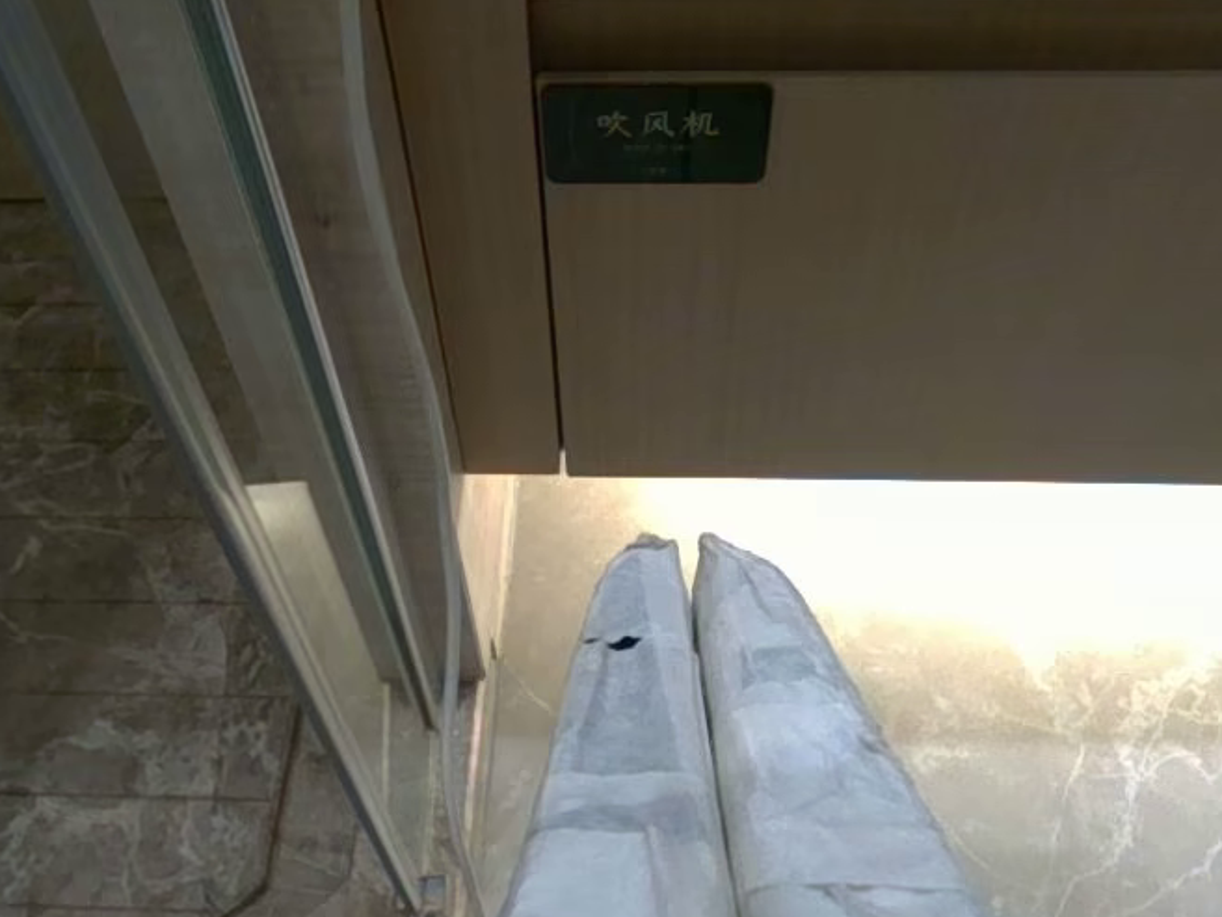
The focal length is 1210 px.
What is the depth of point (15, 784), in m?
0.788
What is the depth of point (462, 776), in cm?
78.2
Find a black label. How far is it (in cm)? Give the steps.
Position in the image: (631, 134)
Edge pixels: (542, 133), (769, 133)
Span in the image = 769 − 542 = 227 px
Actual span ≈ 9.5 cm
Depth = focal length × actual span / span in the image = 1210 × 9.5 / 227 = 50.6 cm
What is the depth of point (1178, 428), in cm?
65.0
